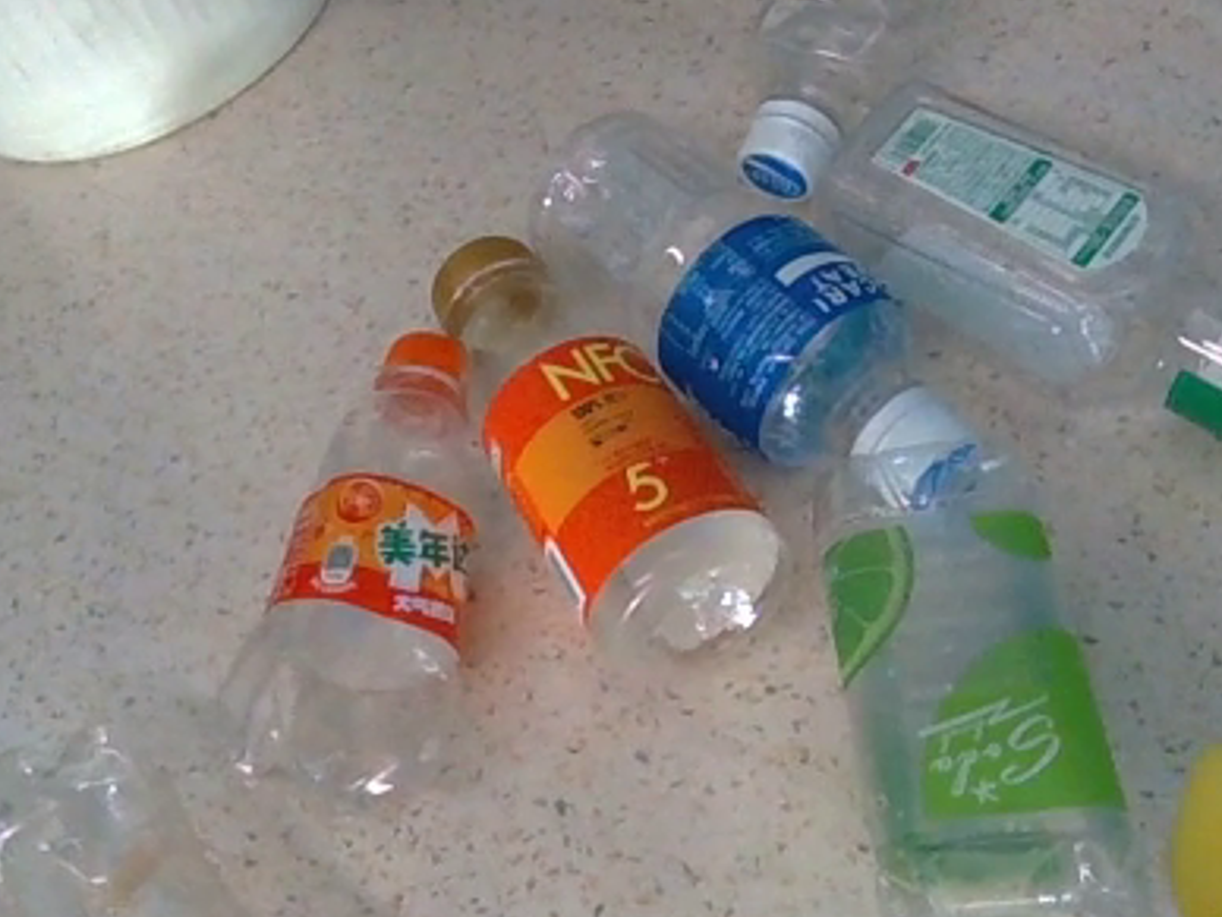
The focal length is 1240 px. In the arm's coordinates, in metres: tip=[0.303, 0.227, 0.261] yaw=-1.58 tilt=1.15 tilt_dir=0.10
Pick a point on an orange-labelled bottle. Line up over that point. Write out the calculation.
Orange-labelled bottle: pixel (373, 587)
Where the gripper would land: below the image
Offset right in the image ≈ -0.099 m
Offset up in the image ≈ 0.129 m
Image right, in the arm's axes = (cos(yaw), sin(yaw)) = (cos(-1.58), sin(-1.58)) = (-0.009, -1.000)
Image up, in the arm's axes = (-sin(yaw), cos(yaw)) = (1.000, -0.009)
Move = offset right × image right + offset up × image up = -0.099 × (-0.009, -1.000) + 0.129 × (1.000, -0.009) = (0.130, 0.098) m
New position = tip + move = (0.303, 0.227) + (0.130, 0.098) = (0.433, 0.325) m
Distance to move = √(0.130² + 0.098²) = 0.163 m
Lined up to begin with (within 0.02 m)? 0.163 ≥ 0.02, so no
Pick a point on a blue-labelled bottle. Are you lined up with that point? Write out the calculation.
Blue-labelled bottle: pixel (773, 326)
Where the gripper would land: below the image
Offset right in the image ≈ 0.018 m
Offset up in the image ≈ 0.189 m
Image right, in the arm's axes = (cos(yaw), sin(yaw)) = (cos(-1.58), sin(-1.58)) = (-0.009, -1.000)
Image up, in the arm's axes = (-sin(yaw), cos(yaw)) = (1.000, -0.009)
Move = offset right × image right + offset up × image up = 0.018 × (-0.009, -1.000) + 0.189 × (1.000, -0.009) = (0.189, -0.020) m
New position = tip + move = (0.303, 0.227) + (0.189, -0.020) = (0.492, 0.207) m
Distance to move = √(0.189² + (-0.020)²) = 0.190 m
Lined up (within 0.02 m)? 0.190 ≥ 0.02, so no
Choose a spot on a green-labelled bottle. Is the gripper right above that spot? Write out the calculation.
Green-labelled bottle: pixel (962, 729)
Where the gripper would land: below the image
Offset right in the image ≈ 0.045 m
Offset up in the image ≈ 0.072 m
Image right, in the arm's axes = (cos(yaw), sin(yaw)) = (cos(-1.58), sin(-1.58)) = (-0.009, -1.000)
Image up, in the arm's axes = (-sin(yaw), cos(yaw)) = (1.000, -0.009)
Move = offset right × image right + offset up × image up = 0.045 × (-0.009, -1.000) + 0.072 × (1.000, -0.009) = (0.072, -0.046) m
New position = tip + move = (0.303, 0.227) + (0.072, -0.046) = (0.375, 0.181) m
Distance to move = √(0.072² + (-0.046)²) = 0.085 m
Lined up (within 0.02 m)? 0.085 ≥ 0.02, so no
